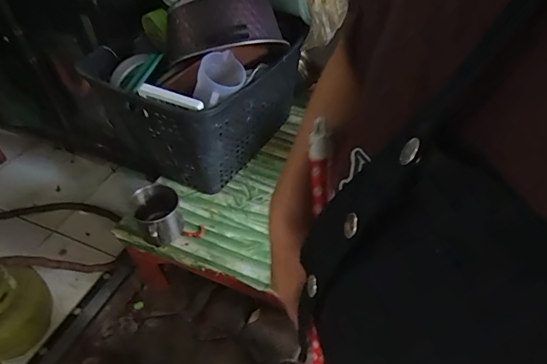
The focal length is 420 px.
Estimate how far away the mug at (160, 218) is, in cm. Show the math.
Opposite edges: (157, 183), (157, 246)
Real size ≈ 16.1 cm
Size in pixels = 246 - 183 = 63 px
Depth = focal length × real size / size in pixels = 420 × 16.1 / 63 = 107.3 cm
